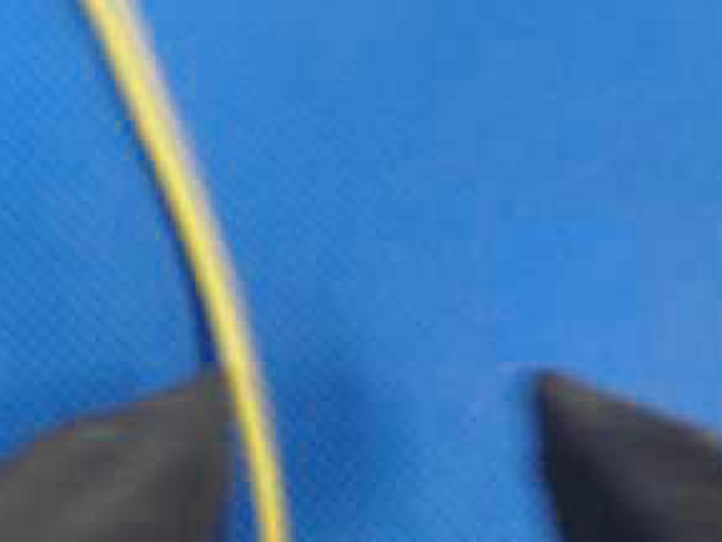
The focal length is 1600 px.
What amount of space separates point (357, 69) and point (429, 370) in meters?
0.036

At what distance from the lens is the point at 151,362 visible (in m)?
0.175

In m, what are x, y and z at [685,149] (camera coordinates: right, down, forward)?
(0.040, -0.015, 0.198)

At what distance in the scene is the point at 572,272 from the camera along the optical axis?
191 millimetres

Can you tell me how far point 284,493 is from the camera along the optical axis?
0.178m

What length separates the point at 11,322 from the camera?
17.1 centimetres

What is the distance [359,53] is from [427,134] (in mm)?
12

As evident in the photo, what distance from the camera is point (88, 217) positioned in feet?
0.572

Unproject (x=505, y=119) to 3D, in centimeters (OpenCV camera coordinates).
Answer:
(1.7, -1.8, 19.1)

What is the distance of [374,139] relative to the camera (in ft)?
0.609

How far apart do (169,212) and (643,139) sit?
0.060 metres

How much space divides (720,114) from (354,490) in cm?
6.7

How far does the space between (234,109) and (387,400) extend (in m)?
0.037

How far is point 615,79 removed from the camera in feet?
0.643

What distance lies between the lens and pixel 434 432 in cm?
18.4

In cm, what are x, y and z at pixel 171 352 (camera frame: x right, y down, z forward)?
(-2.1, 0.9, 17.5)

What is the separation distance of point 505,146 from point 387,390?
0.107 ft

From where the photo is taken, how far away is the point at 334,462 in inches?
7.08
